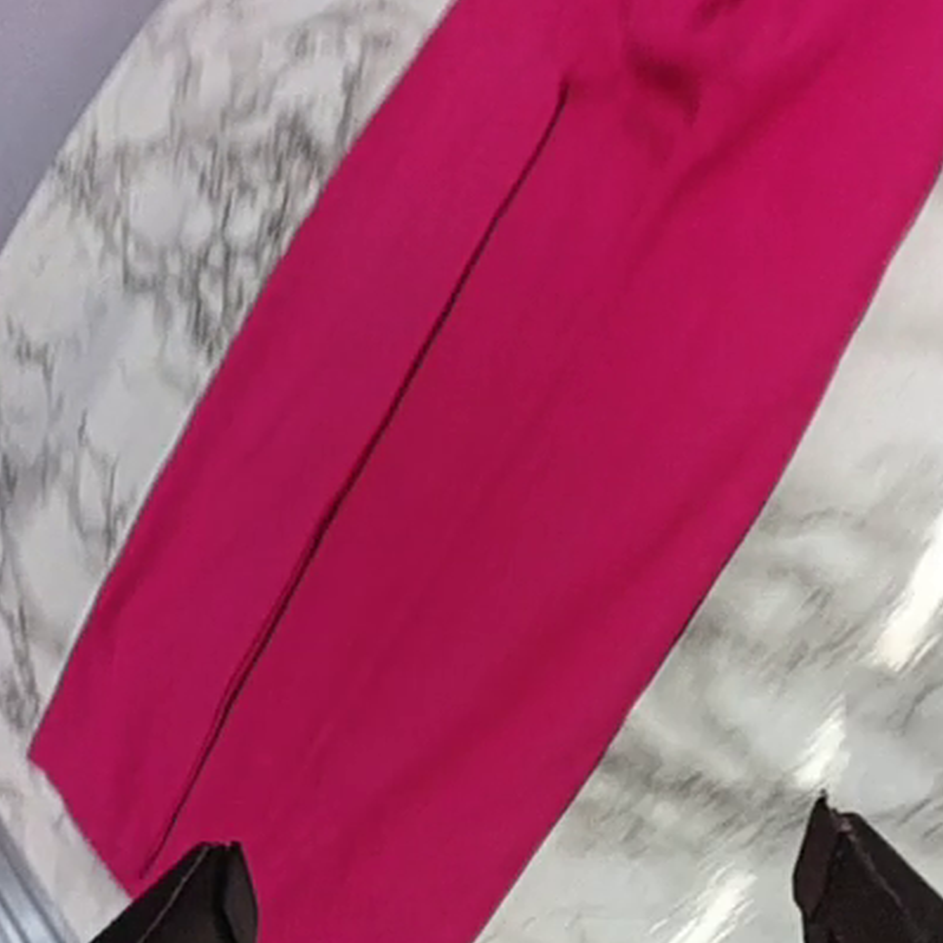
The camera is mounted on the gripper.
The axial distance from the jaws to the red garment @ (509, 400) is 22.1 cm.
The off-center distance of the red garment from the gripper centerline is 0.4 cm right.
